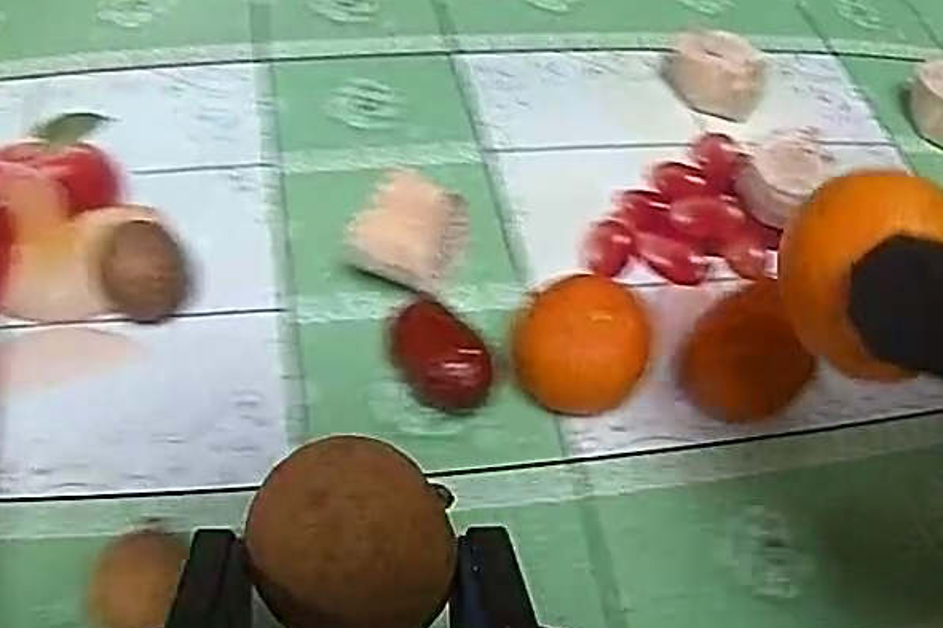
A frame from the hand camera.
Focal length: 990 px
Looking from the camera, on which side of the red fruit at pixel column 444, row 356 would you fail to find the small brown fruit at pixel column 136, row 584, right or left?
right
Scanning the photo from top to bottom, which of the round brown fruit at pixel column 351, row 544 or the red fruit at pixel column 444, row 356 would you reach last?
the round brown fruit
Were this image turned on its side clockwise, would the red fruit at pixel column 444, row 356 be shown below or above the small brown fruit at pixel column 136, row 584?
below
